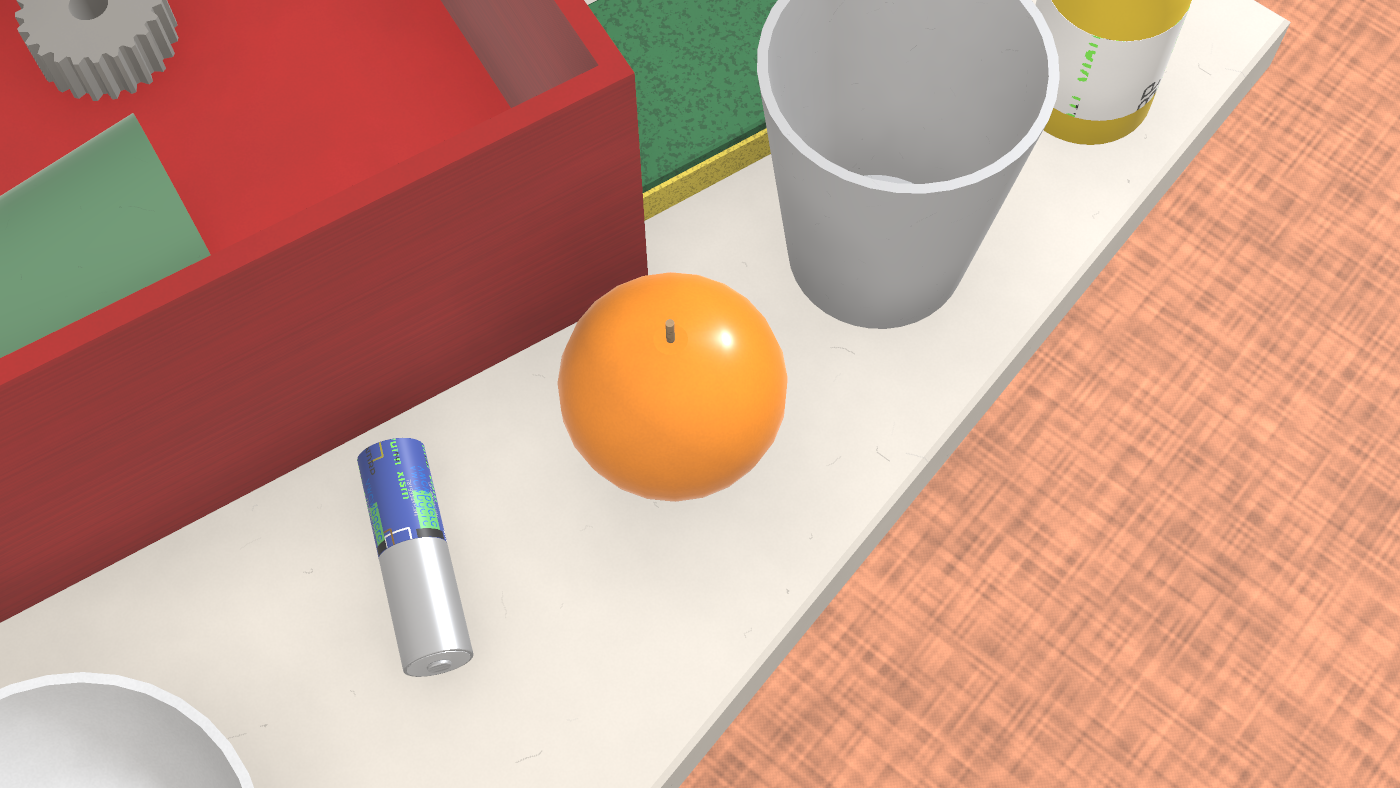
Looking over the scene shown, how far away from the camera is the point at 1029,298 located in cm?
59.3

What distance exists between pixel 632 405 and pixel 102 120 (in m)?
0.23

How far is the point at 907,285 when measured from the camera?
0.55 m

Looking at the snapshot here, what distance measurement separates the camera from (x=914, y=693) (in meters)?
1.21

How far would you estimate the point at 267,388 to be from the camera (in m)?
0.52

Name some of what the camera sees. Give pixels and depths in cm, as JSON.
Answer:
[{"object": "battery", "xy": [414, 558], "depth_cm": 53.4}]

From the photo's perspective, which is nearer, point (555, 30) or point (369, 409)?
point (555, 30)

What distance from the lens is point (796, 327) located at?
0.59 m

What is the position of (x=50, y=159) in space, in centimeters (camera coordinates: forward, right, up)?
(61.4, -22.1, 8.0)

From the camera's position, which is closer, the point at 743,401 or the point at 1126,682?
the point at 743,401

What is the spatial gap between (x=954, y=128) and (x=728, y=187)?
0.08 metres

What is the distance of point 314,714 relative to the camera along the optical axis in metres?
0.54

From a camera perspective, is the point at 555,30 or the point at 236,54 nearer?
the point at 555,30

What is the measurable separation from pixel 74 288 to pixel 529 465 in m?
0.14

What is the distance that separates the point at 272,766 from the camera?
0.53 meters

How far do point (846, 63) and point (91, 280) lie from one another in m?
0.23

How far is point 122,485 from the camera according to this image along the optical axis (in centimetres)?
52.0

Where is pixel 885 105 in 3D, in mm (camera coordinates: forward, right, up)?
(578, 59, 92)
